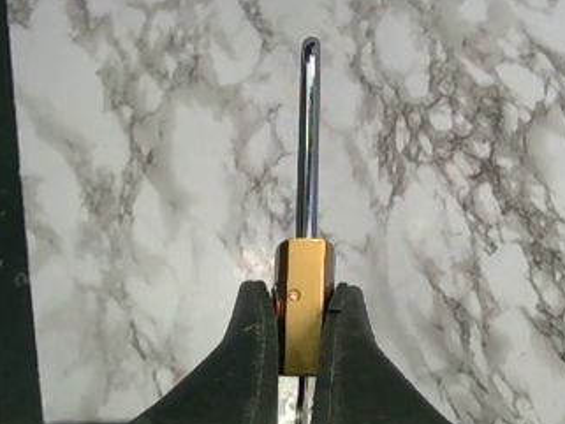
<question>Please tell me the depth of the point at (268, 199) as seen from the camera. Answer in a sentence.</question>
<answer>The point at (268, 199) appears at a camera distance of 56.9 cm.</answer>
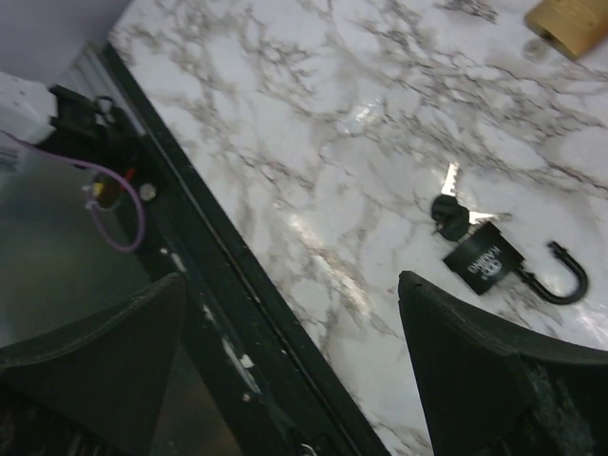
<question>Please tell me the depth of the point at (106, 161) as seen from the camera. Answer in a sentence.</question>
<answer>The point at (106, 161) appears at a camera distance of 55.7 cm.</answer>
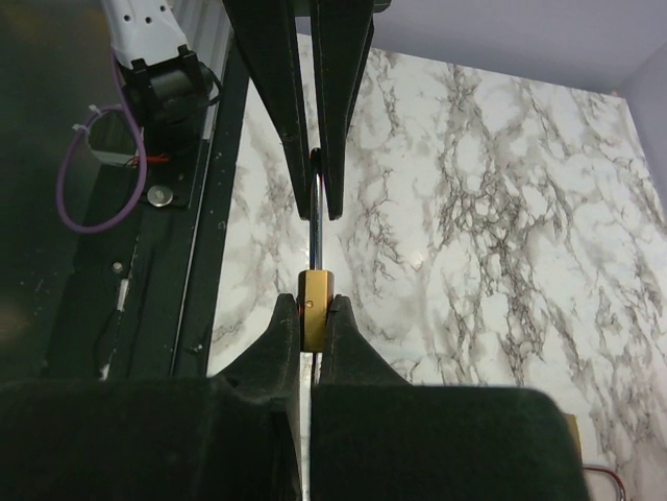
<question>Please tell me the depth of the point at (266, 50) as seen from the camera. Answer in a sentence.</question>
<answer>The point at (266, 50) appears at a camera distance of 11.5 cm.</answer>
